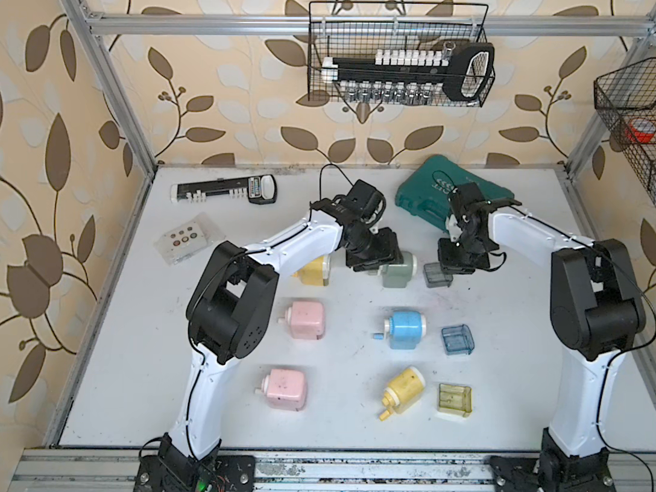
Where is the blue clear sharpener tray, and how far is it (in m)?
(458, 340), 0.920 m
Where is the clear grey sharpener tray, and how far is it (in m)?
(435, 279), 1.000 m
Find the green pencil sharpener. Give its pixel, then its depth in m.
(395, 276), 0.956 m
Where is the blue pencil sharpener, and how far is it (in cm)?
(403, 329), 85.0 cm
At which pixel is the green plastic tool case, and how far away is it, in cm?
(437, 187), 111.3 cm
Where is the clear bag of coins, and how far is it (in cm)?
(200, 232), 105.8 cm
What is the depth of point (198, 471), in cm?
65.2
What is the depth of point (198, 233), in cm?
104.8
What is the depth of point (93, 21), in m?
0.920
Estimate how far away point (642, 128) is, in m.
0.812
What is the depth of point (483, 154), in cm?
123.0
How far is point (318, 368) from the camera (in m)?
0.886
